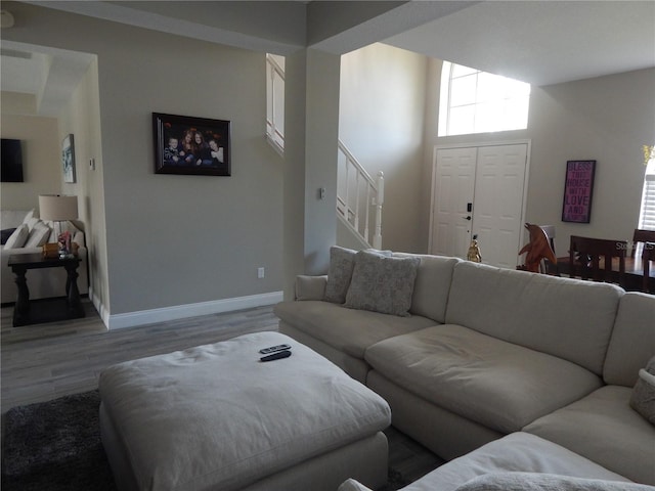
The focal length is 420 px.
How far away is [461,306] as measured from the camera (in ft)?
8.71

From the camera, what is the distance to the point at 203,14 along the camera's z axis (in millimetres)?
2916

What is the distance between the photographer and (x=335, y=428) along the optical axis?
161cm

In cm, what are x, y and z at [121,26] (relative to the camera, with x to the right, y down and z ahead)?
(-175, -187, 357)

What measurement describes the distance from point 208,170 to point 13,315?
2336mm

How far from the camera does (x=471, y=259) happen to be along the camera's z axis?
120 inches

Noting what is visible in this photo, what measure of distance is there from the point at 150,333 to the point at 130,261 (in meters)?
0.70

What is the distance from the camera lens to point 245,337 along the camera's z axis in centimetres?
237

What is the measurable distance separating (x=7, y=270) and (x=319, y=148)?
3.64 metres

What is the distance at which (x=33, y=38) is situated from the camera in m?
3.23

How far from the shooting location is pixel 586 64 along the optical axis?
452 centimetres

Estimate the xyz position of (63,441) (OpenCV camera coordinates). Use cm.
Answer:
(-134, 99, 212)

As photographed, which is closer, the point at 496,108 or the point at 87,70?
the point at 87,70

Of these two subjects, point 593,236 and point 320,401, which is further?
point 593,236

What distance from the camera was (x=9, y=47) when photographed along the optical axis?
334 centimetres

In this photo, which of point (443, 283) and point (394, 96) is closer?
point (443, 283)

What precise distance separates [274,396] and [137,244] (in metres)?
2.78

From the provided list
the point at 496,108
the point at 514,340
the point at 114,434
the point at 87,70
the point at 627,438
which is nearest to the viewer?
the point at 627,438

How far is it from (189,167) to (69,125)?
2.64 meters

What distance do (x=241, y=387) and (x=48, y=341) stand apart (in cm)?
269

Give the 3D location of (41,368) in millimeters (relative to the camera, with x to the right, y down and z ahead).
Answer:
(-2051, 884, 3008)

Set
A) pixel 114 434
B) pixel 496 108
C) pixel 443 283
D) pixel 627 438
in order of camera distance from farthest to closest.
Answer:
pixel 496 108, pixel 443 283, pixel 114 434, pixel 627 438

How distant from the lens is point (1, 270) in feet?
14.7
